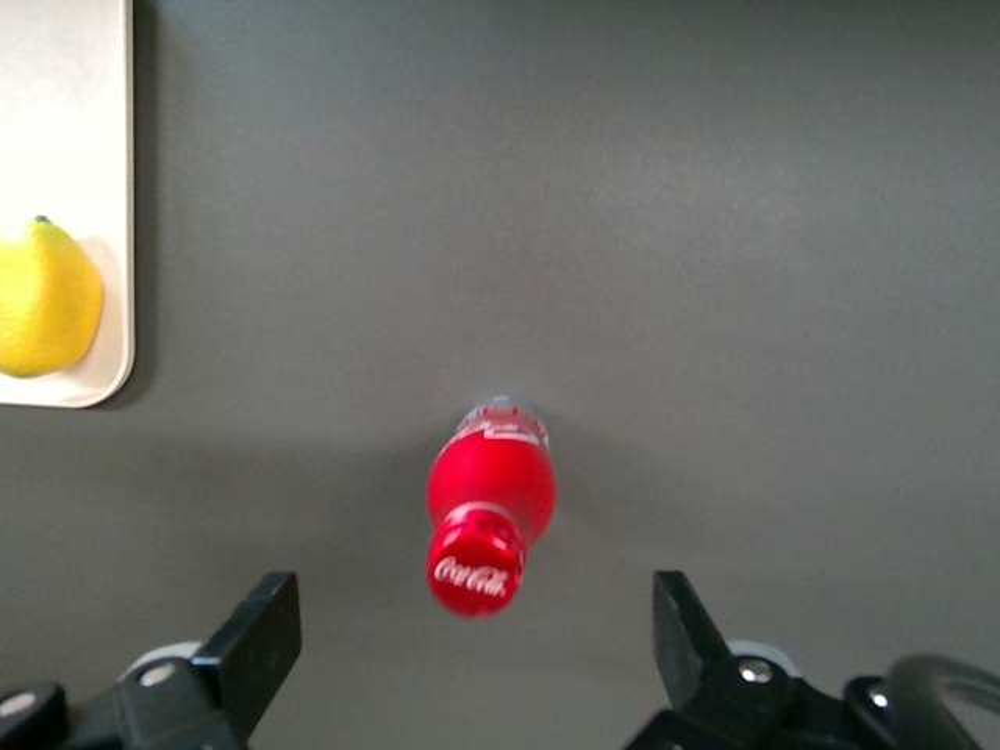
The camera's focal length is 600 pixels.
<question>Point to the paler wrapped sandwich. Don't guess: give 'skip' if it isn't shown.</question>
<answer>skip</answer>
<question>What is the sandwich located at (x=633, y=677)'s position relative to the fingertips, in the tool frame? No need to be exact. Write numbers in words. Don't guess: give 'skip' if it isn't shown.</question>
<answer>skip</answer>
